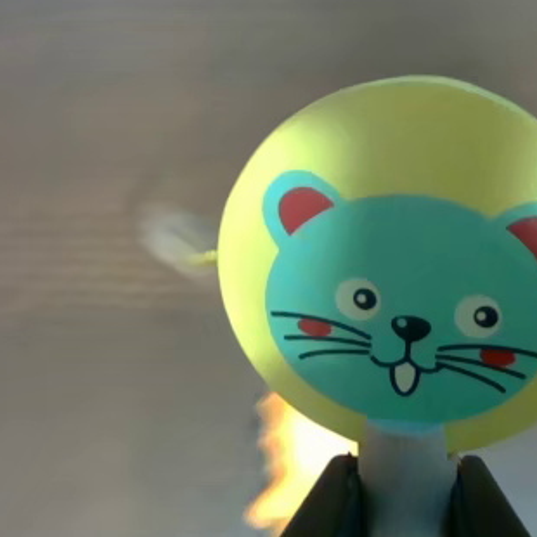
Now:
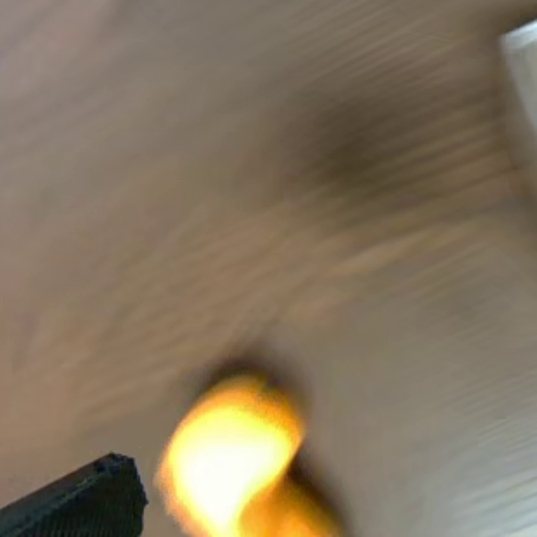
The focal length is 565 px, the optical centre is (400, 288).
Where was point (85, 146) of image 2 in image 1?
[269, 42]
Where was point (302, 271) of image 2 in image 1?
hidden
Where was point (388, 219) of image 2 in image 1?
out of view
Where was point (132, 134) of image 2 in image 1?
[323, 53]
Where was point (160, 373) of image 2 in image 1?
hidden
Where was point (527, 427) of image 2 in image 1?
out of view
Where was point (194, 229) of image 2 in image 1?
hidden
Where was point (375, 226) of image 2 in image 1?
hidden
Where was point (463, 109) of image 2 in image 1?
out of view
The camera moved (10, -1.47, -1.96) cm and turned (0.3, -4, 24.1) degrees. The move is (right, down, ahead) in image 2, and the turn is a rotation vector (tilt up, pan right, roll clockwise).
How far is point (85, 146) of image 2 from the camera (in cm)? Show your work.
In image 1: (269, 42)
Lens distortion: small
Without the rotation = (269, 42) rotated by (-0.3, 4, -24.1) degrees = (223, 115)
Disparity in x = 223 - 85 = 138 px
Pixels from centre = 223 - 400 = -177 px
Depth = (focal length · move right - pixels from centre · move ahead) / disparity = (565 · 10 - (-177) · (-1.96)) / 138 = (5650 - 346.92) / 138 = 5303.08 / 138 = 38.4 cm
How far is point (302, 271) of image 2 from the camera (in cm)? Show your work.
In image 1: hidden, so can't triangulate
Estimated depth ≈ 34.2 cm
